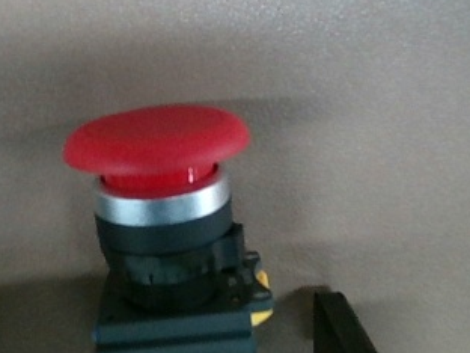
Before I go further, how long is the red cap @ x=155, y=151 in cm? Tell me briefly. Roughly 3.8 centimeters at its longest.
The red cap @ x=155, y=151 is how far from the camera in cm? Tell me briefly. It's 11.7 centimeters away.
